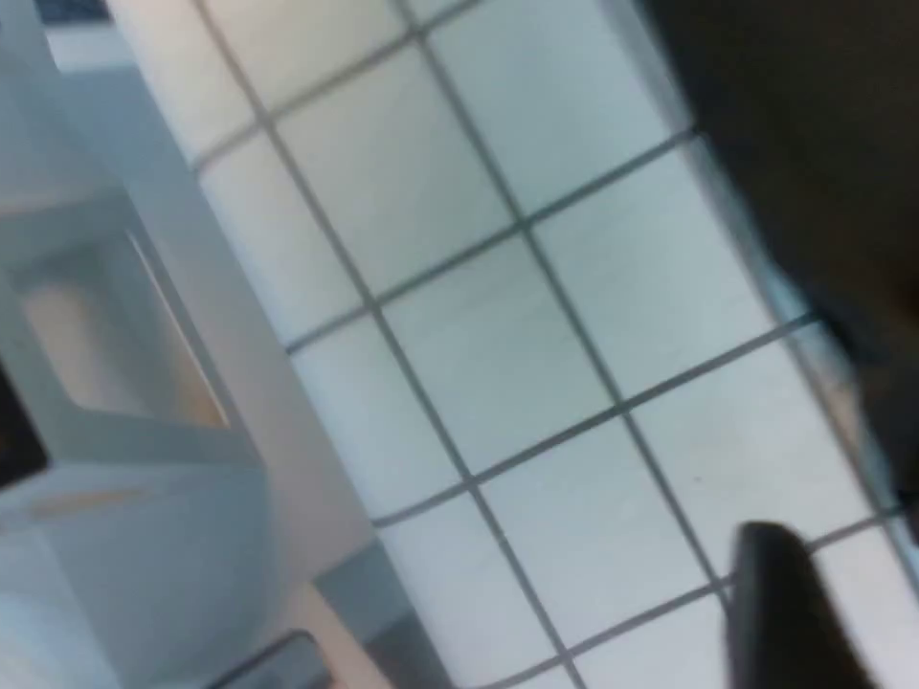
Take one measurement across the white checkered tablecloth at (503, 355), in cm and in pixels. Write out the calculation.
Real size ≈ 11.1 cm
Endpoints: (333, 442), (750, 231)
Apparent size = sqrt((750 - 333)^2 + (442 - 231)^2) = 467 px
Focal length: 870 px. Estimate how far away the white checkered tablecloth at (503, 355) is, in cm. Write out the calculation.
Distance from the camera = focal length * real size / apparent size = 870 * 11.1 / 467 = 20.7 cm
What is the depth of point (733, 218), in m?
0.195
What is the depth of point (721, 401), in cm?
20.2
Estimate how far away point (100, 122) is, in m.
0.435
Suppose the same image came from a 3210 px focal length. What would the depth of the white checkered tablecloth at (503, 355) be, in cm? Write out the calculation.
Distance from the camera = focal length * real size / apparent size = 3210 * 11.1 / 467 = 76.3 cm
